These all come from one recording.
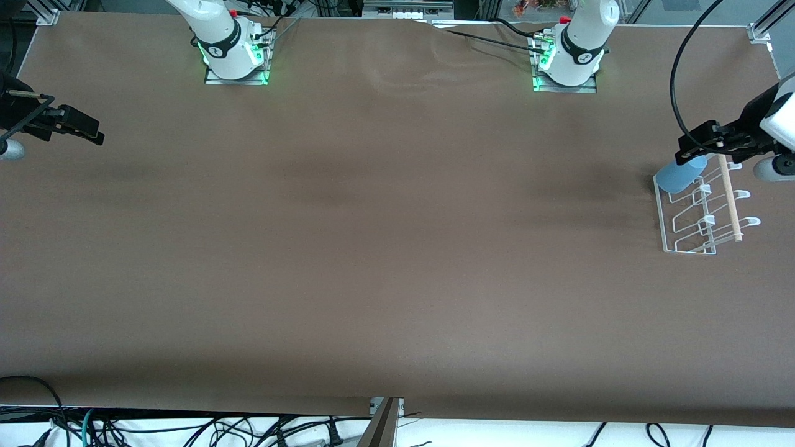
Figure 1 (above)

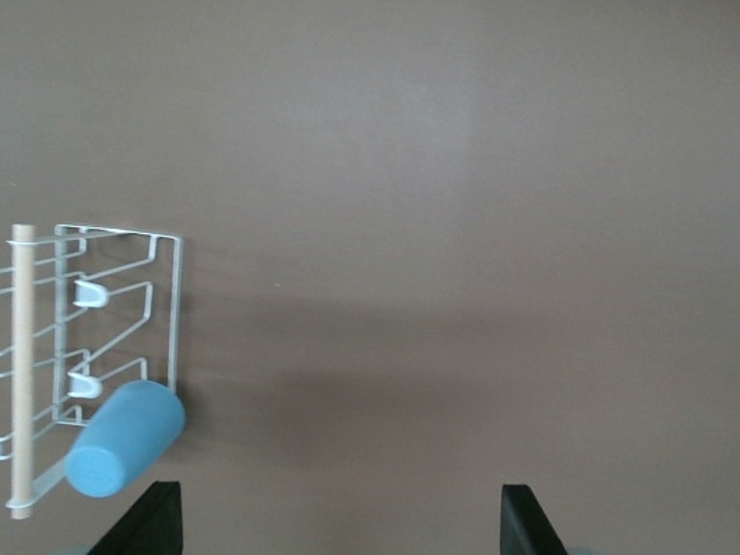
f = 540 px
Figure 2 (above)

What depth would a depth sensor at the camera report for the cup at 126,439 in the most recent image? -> ~48.4 cm
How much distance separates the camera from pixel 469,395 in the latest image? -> ~61.5 cm
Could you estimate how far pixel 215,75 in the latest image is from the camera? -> ~57.2 cm
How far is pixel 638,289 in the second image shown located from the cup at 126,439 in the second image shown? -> ~54.6 cm
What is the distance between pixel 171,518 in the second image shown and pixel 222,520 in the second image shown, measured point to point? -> ~55.9 cm
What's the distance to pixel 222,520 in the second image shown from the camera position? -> ~64.3 cm
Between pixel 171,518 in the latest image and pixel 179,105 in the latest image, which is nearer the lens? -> pixel 171,518 in the latest image
